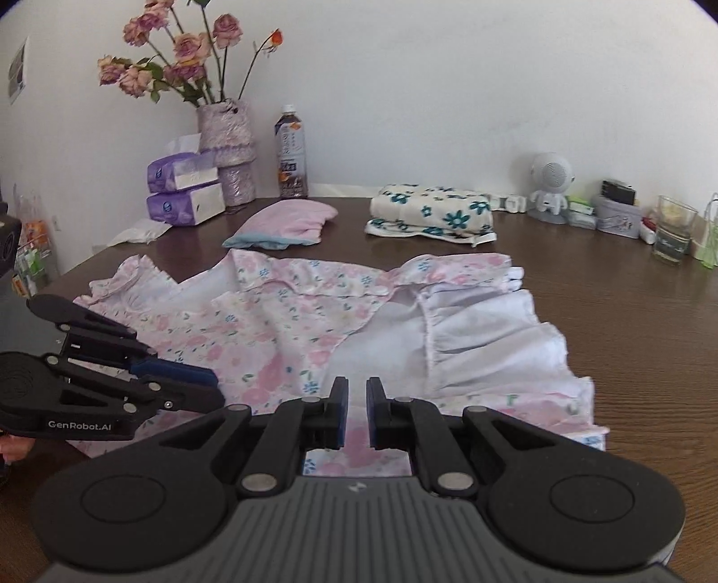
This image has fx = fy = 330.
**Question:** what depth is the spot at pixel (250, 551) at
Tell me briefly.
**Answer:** About 3.6 cm from the camera.

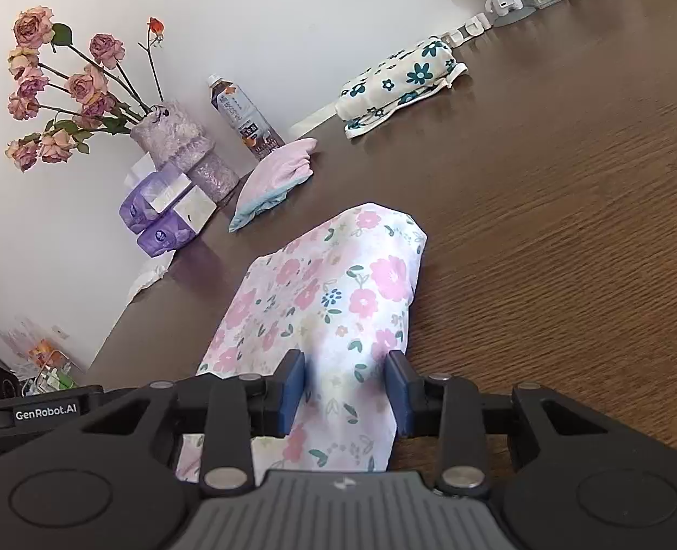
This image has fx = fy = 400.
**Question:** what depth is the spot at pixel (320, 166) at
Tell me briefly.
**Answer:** About 52.8 cm from the camera.

